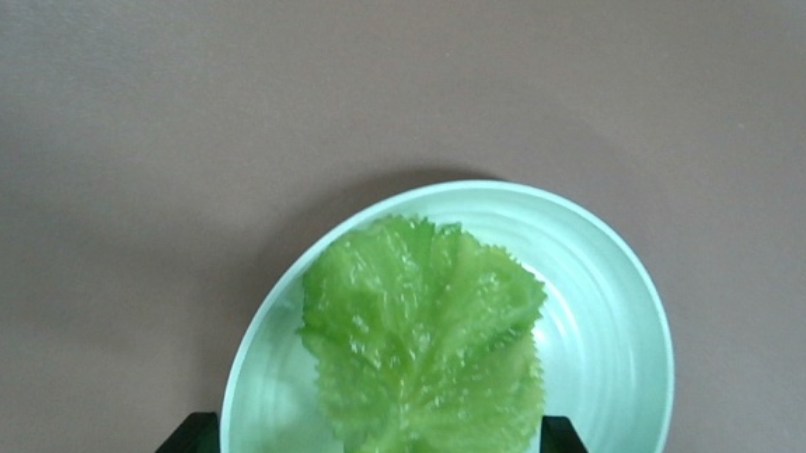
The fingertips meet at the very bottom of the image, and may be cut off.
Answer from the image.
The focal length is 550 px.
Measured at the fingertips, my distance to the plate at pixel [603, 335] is 0.134 m.
